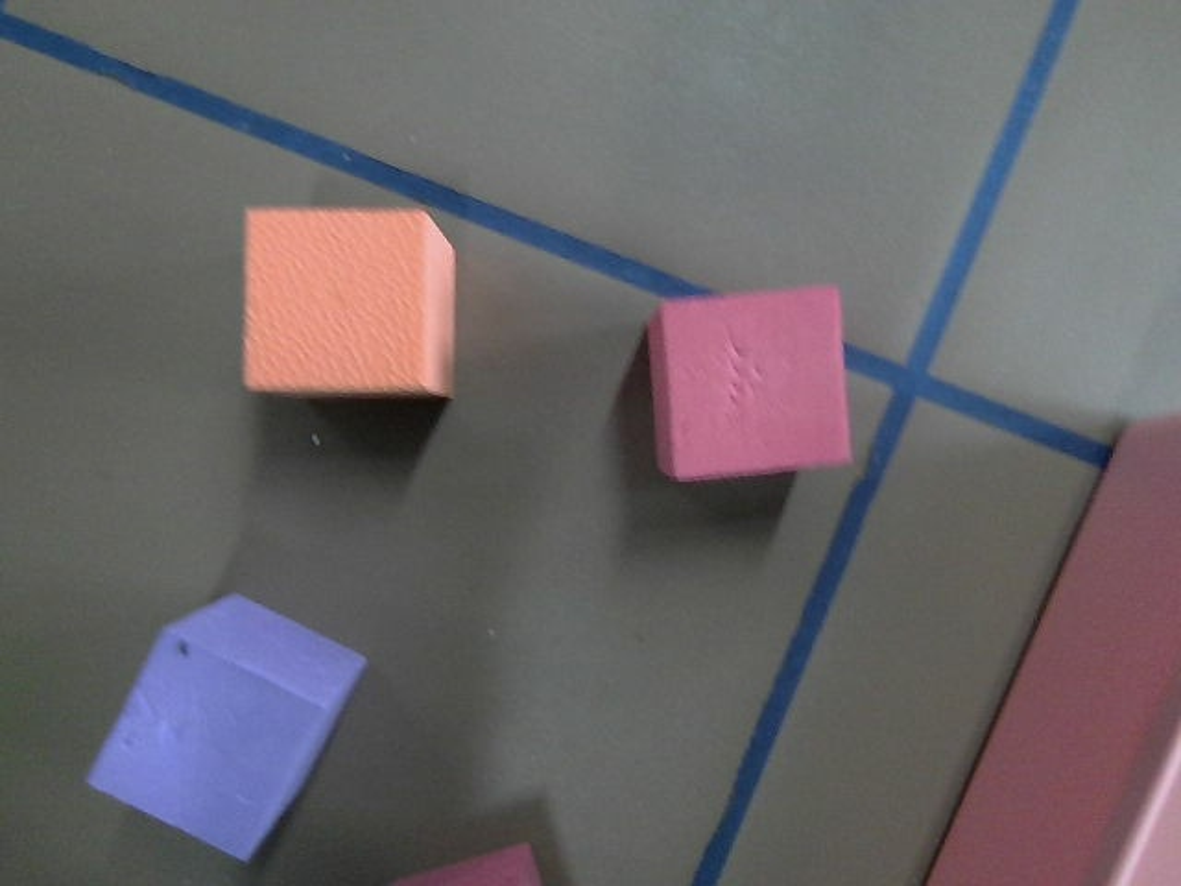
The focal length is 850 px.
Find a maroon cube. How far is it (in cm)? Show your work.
Position in the image: (748, 383)
Endpoints: (742, 294), (756, 474)
Size in the image = √((756 - 742)² + (474 - 294)²) = 181 px
Actual size ≈ 6.1 cm
Depth = focal length · actual size / size in the image = 850 · 6.1 / 181 = 28.6 cm
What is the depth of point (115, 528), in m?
0.343
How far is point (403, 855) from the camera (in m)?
0.347
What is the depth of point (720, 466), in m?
0.289
